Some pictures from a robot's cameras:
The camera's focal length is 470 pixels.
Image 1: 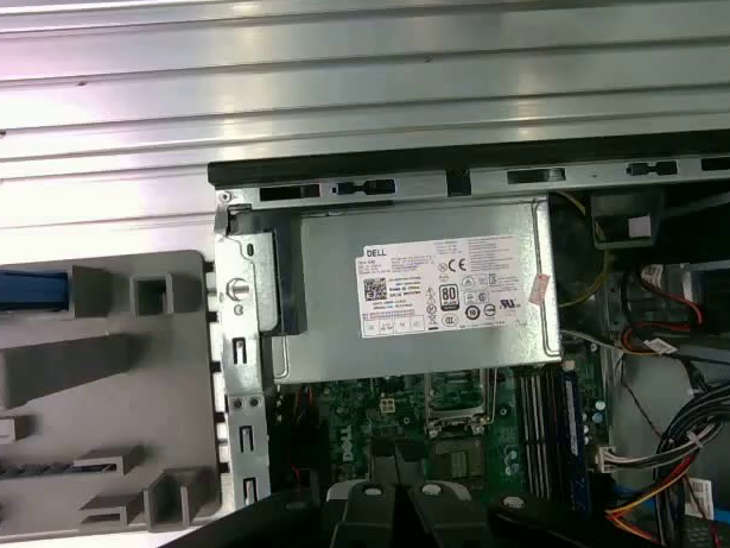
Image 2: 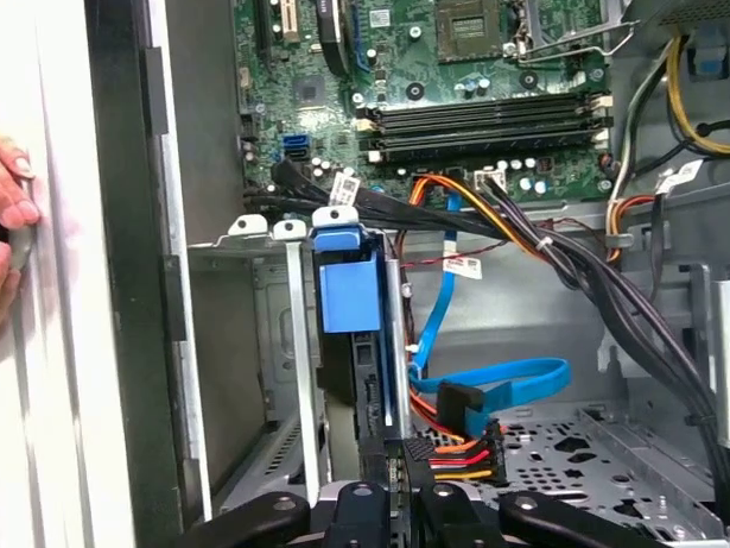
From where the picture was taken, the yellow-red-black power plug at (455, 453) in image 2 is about 17.2 cm away.
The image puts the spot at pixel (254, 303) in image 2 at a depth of 33.7 cm.
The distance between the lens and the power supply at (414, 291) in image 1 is 22.0 cm.
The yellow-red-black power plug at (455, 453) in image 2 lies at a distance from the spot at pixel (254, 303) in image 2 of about 20.4 cm.
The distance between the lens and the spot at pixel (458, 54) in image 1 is 39.1 cm.
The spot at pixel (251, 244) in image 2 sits 20.6 cm from the camera.
